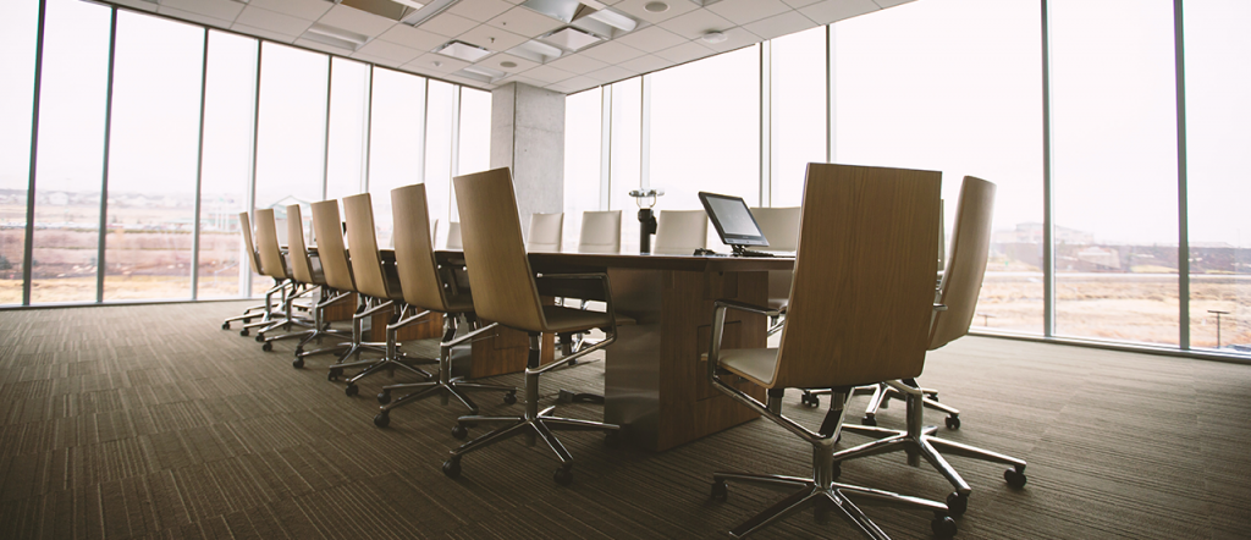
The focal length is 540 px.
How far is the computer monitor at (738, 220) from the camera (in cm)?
281.2
